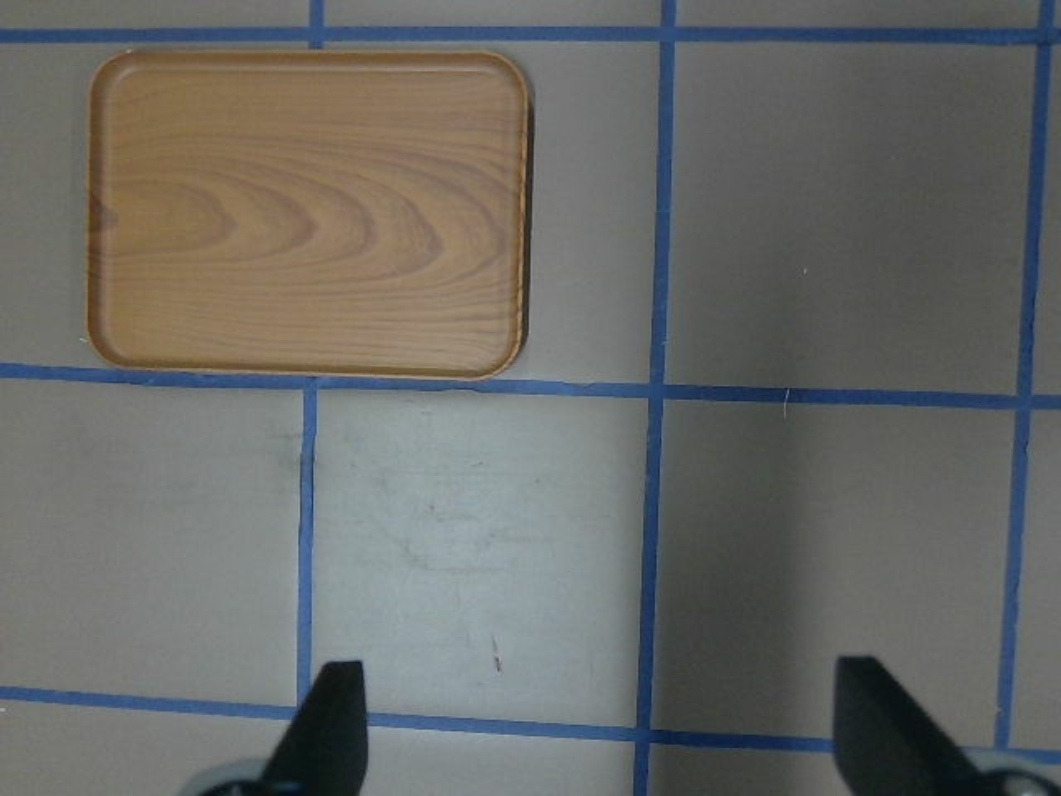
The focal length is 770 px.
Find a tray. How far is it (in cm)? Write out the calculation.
Pixel: (304, 211)
Opposite edges: (90, 208), (524, 216)
Apparent size = √((524 − 90)² + (216 − 208)²) = 434 px
Real size ≈ 30.9 cm
Distance = focal length × real size ÷ apparent size = 770 × 30.9 ÷ 434 = 54.8 cm
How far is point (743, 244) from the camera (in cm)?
51.5
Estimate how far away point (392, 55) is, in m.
0.525
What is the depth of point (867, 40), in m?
0.505
